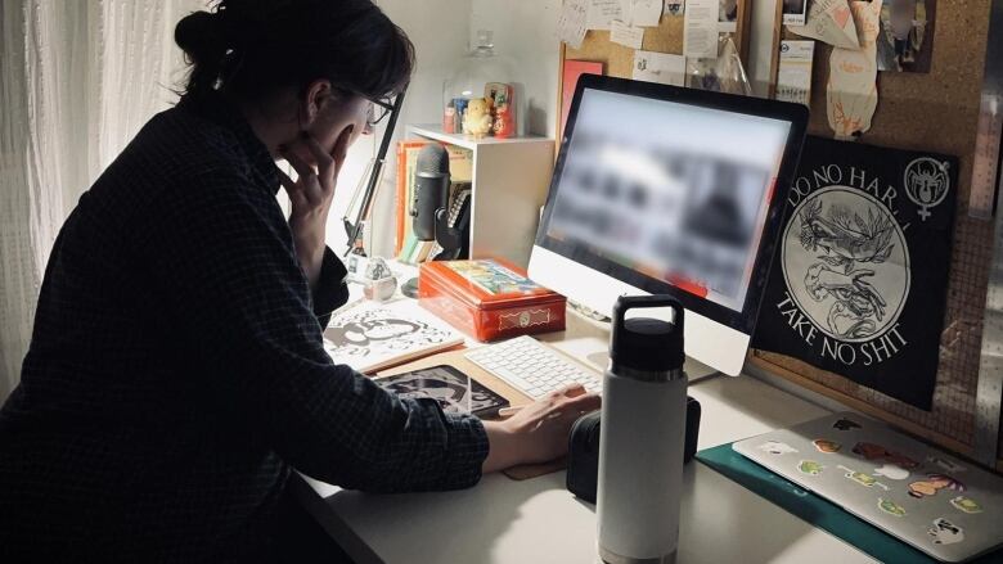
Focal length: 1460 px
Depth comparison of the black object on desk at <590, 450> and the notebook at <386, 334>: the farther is the notebook.
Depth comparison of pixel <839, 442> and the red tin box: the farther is the red tin box.
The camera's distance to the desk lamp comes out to 2.62 meters.
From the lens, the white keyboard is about 2.17 meters away.
